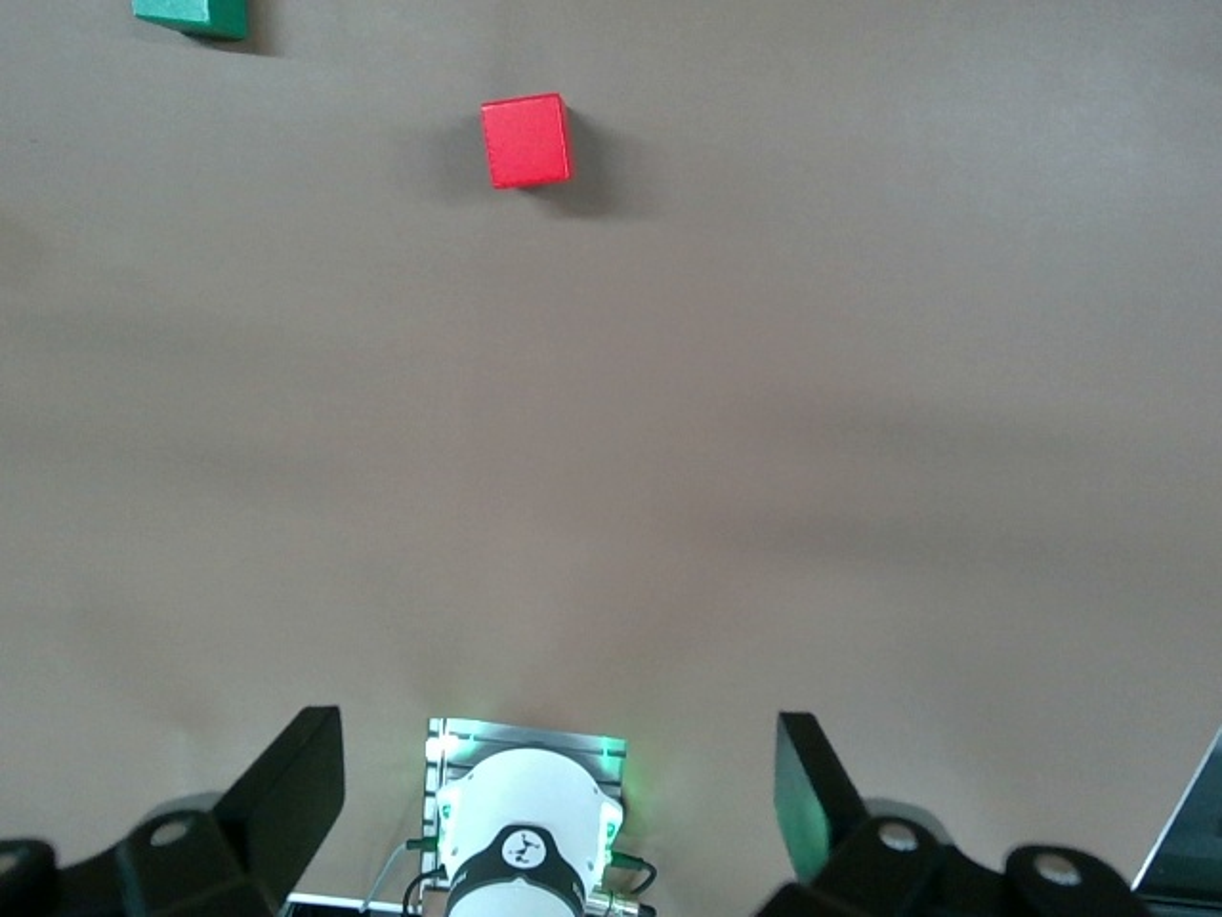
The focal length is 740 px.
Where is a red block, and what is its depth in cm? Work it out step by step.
Position in the image: (524, 128)
Endpoints: (486, 147), (567, 136)
Span in pixels = √((567 - 486)² + (147 - 136)²) = 82 px
Real span ≈ 5.5 cm
Depth = focal length · real span / span in pixels = 740 · 5.5 / 82 = 49.6 cm
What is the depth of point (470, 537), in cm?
64.3
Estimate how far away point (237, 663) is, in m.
0.69
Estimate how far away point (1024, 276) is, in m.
0.56
